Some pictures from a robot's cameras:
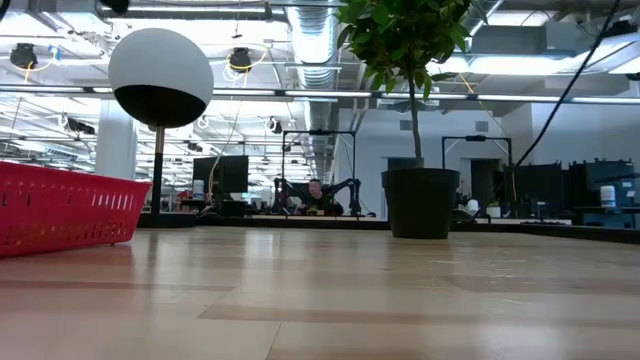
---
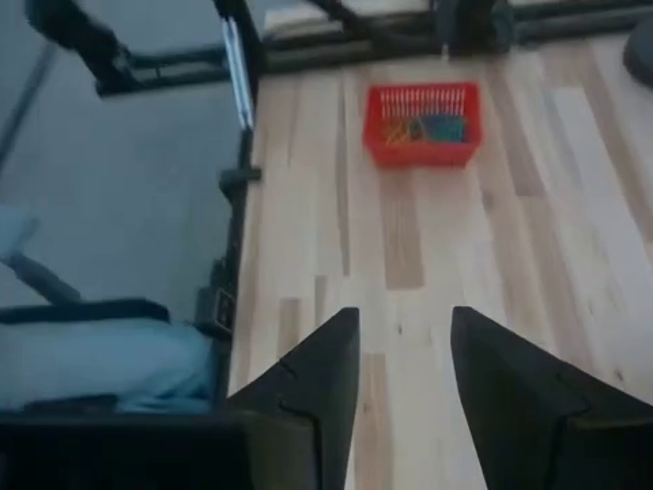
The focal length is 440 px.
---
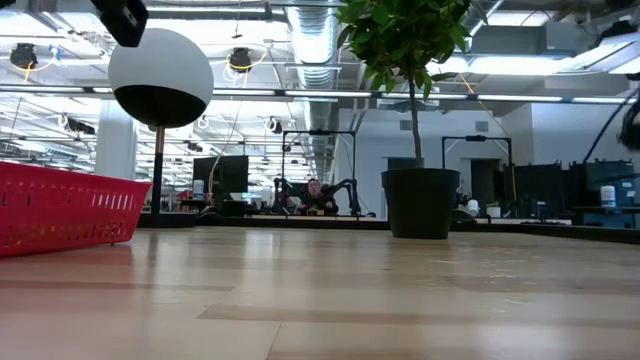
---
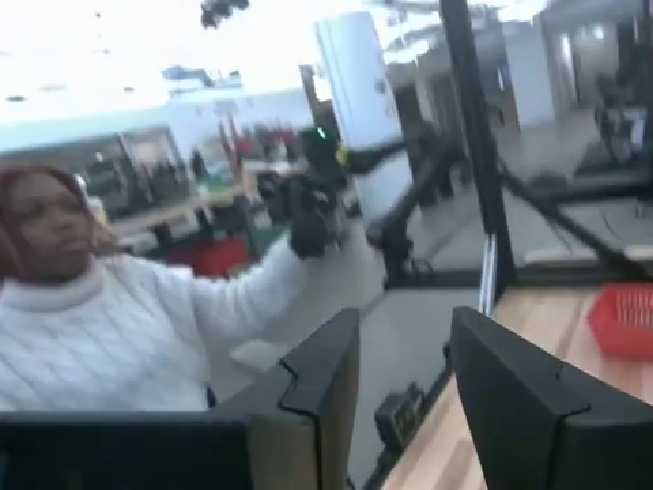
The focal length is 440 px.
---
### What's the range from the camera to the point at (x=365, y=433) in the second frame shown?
45.6 cm

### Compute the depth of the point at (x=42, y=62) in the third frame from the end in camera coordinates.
237.7 cm

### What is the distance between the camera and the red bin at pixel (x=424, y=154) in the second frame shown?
57.6 cm

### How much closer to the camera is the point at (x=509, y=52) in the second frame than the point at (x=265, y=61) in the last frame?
368.2 cm

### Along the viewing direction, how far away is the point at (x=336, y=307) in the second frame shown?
52.8 cm

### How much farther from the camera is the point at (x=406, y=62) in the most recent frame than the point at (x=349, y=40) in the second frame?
324.1 cm

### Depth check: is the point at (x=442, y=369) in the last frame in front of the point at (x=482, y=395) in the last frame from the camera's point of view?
No

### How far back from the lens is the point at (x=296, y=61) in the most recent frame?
438.2 cm

